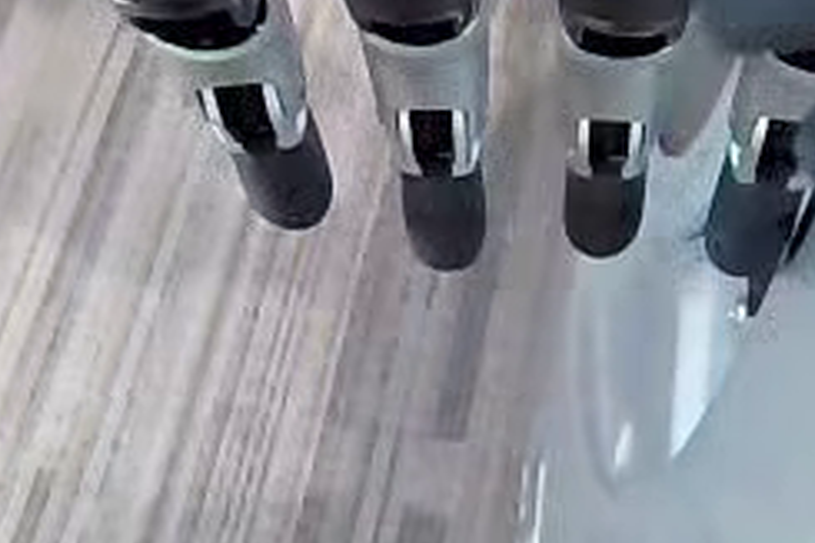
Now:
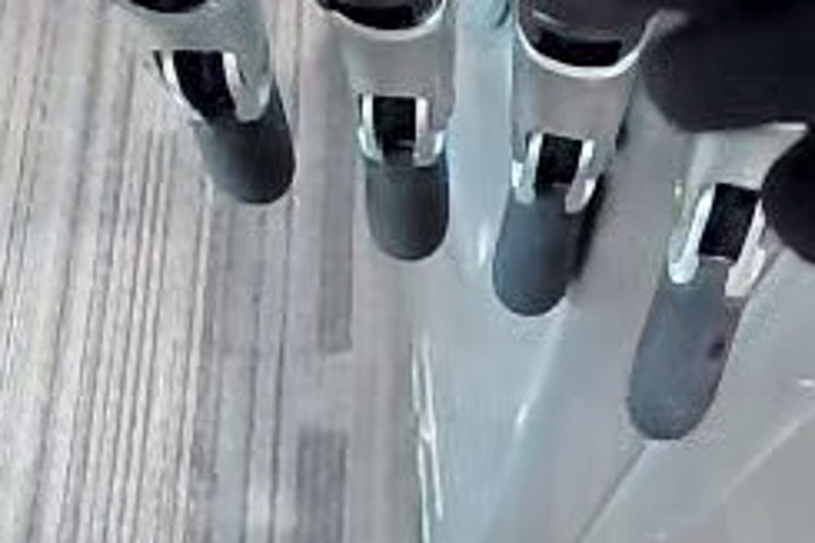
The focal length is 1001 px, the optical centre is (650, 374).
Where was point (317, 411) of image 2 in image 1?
[424, 494]
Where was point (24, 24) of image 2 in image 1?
hidden
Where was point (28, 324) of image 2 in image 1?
[169, 367]
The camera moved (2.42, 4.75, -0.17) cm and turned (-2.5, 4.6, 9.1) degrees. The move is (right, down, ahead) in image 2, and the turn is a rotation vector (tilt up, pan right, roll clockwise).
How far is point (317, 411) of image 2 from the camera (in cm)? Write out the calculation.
Match in image 1: (424, 494)
Lens distortion: small
Corrected for the turn = (424, 494) rotated by (2.5, -4.6, -9.1) degrees = (358, 493)
Disparity in y = 493 - 411 = 82 px
Pixels from centre = 493 - 374 = 119 px
Depth = (focal length * move down - pixels from centre * move ahead) / disparity = (1001 * 4.75 - 119 * (-0.17)) / 82 = (4754.75 - (-20.23)) / 82 = 4774.98 / 82 = 58.2 cm
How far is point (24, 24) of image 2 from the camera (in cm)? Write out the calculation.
Match in image 1: hidden, so can't triangulate
Estimated depth: about 62.1 cm
